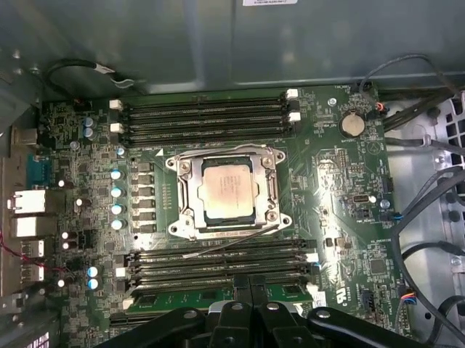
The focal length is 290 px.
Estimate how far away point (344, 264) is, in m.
0.241
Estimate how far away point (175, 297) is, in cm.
22.0
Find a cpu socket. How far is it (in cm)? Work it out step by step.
Position in the image: (228, 199)
Endpoints: (178, 196), (276, 187)
Span in pixels = √((276 − 178)² + (196 − 187)²) = 98 px
Actual span ≈ 8.2 cm
Depth = focal length × actual span / span in pixels = 290 × 8.2 / 98 = 24.3 cm
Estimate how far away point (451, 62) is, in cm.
23.9
